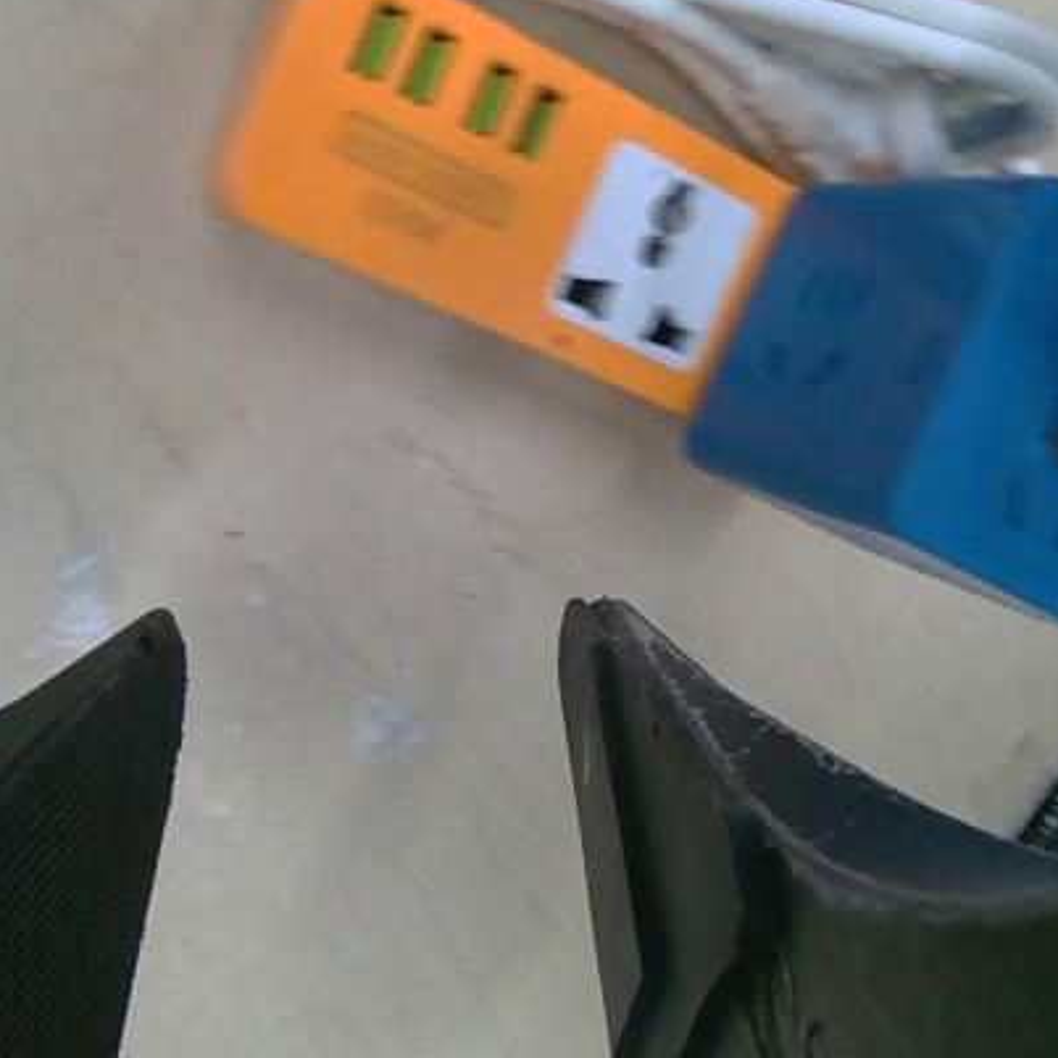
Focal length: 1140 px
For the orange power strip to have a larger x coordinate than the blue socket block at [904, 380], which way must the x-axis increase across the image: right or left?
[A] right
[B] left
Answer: [B] left
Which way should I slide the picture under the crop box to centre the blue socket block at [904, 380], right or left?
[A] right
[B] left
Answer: [B] left
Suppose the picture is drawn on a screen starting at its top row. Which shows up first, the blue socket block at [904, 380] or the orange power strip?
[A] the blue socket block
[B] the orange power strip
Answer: [B] the orange power strip
